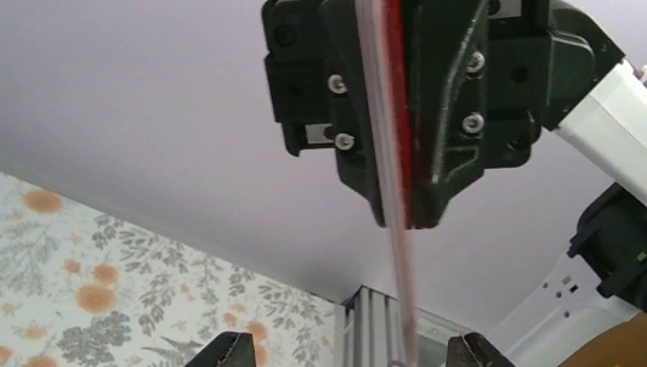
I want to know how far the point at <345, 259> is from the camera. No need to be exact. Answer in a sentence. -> Its depth is about 33 inches.
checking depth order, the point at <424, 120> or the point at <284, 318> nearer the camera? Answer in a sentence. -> It's the point at <424, 120>.
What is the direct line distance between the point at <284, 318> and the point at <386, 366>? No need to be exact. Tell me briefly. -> Estimated: 6 inches.
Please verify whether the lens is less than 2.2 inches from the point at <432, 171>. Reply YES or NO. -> NO
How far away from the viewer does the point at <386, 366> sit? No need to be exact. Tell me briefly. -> 29 inches or so.
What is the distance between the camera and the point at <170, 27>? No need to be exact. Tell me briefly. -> Depth: 26 inches.
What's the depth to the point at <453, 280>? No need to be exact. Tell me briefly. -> Roughly 33 inches.
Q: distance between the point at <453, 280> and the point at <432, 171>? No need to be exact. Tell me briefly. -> Around 30 inches, point to point.
